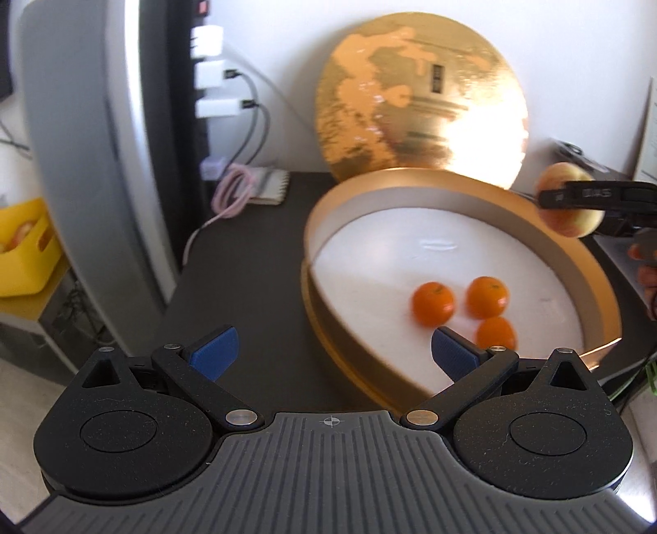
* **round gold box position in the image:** x=324, y=222
